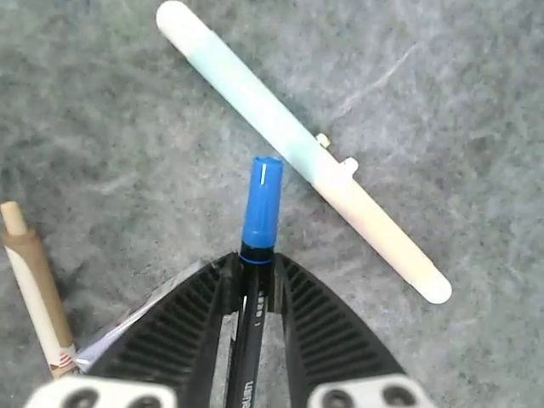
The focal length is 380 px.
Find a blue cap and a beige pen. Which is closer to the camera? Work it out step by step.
Blue cap: pixel (261, 205), depth: about 12.0 cm
Beige pen: pixel (30, 281), depth: about 14.8 cm
Compare the depths: 12.0 < 14.8
Answer: blue cap
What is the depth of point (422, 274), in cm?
14.8
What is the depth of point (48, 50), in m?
0.13
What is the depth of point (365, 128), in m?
0.14
